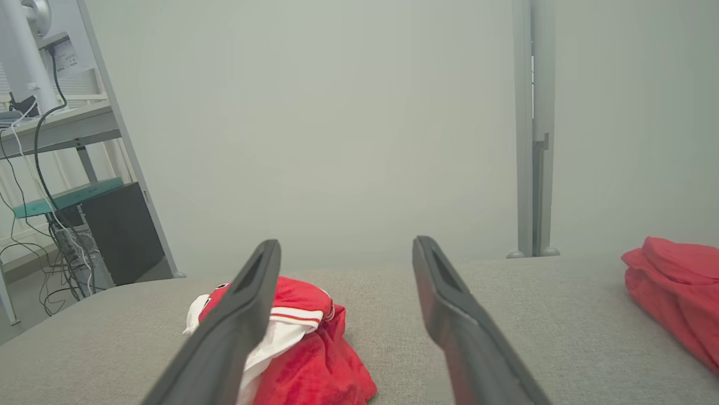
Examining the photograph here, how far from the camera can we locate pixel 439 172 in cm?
75.9

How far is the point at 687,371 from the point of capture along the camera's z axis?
256mm

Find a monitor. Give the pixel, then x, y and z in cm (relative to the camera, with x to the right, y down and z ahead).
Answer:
[25, 11], at (-101.9, -58.8, 93.5)

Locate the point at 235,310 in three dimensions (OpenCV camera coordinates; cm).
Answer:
(-3.0, 2.6, 7.6)

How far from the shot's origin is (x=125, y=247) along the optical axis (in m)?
1.59

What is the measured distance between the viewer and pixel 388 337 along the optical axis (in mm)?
341

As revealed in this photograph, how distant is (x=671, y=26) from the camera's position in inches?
24.04

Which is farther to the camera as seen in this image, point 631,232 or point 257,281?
point 631,232

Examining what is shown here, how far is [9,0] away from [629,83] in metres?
1.61

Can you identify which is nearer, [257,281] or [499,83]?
[257,281]

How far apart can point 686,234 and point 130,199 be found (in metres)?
2.13

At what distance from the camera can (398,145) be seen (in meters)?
0.76

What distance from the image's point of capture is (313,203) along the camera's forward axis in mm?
832

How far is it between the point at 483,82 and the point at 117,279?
5.697 feet

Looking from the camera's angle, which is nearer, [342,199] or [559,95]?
[559,95]

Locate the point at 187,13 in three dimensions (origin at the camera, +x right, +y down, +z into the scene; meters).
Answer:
(-0.395, -0.434, 0.748)

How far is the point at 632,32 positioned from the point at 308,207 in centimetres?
74.2

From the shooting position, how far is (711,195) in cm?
67.6
